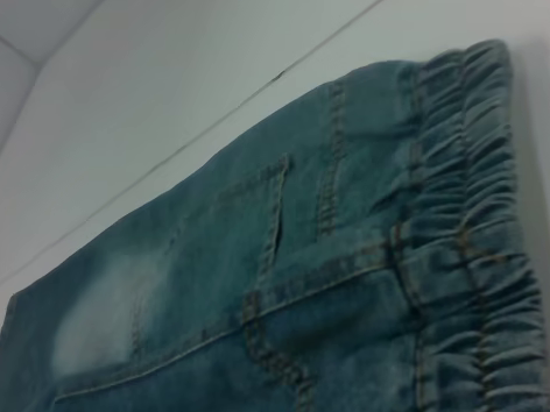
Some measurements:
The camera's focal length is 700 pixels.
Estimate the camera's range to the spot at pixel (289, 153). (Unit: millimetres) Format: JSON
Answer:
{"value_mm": 365}
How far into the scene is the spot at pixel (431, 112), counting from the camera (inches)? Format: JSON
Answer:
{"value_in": 11.5}
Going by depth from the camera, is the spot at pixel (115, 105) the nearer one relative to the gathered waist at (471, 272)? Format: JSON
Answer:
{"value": false}
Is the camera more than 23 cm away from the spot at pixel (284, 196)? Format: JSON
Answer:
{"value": true}
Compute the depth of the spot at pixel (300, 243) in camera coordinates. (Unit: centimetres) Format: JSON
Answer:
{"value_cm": 31.4}
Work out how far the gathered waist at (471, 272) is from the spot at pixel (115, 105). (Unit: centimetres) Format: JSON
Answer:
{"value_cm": 60.9}
